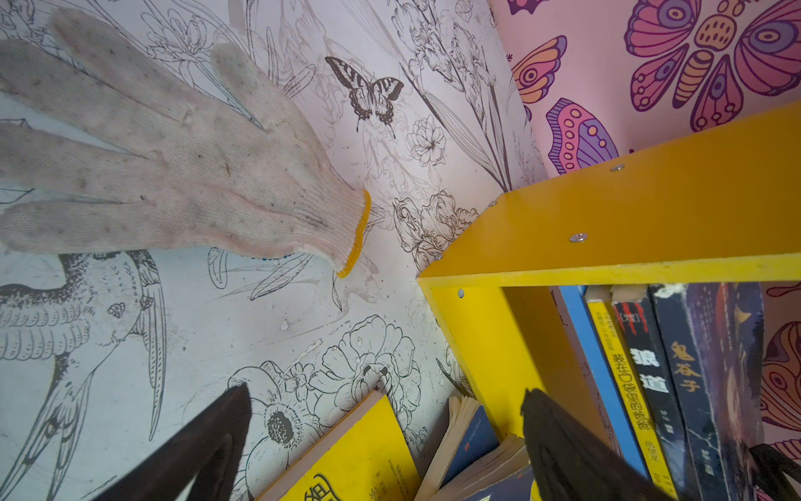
Seen through the back of a slide of this image, which side holds the yellow book at x=599, y=293, right or left?
left
If the white knit glove at x=221, y=181 is nudged a bit to the left in the camera view, does the horizontal gap between it and the yellow book at x=599, y=293 shrink?
no
If the white knit glove at x=221, y=181 slid sideways at a constant speed, which way, left or right, would get it out of the photo later?
right
